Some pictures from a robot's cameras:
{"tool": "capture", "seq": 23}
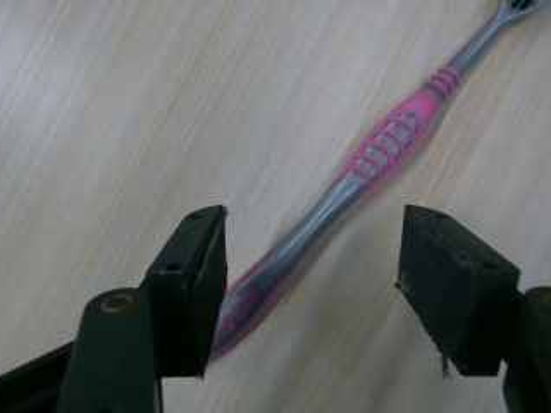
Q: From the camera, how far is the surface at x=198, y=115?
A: 14.4 cm.
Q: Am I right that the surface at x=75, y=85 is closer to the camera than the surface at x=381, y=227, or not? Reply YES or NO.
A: NO.
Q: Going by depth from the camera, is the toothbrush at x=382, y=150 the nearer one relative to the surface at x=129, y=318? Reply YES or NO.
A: NO.
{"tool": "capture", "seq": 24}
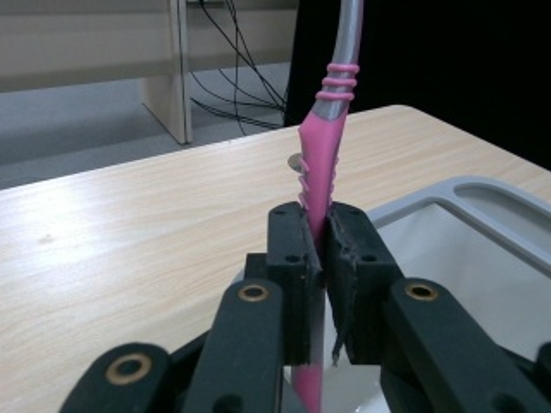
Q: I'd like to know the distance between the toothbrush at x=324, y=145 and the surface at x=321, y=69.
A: 156.2 cm.
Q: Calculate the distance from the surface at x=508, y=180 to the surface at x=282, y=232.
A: 42.2 cm.
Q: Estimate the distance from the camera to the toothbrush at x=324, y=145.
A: 9.4 cm.
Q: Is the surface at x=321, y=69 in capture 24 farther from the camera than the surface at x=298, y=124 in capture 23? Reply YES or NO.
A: YES.
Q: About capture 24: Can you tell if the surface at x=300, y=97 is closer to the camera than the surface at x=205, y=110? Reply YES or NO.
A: YES.
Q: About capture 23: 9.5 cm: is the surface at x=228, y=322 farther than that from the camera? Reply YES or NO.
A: YES.
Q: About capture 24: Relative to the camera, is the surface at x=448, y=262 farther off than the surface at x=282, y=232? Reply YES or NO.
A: YES.
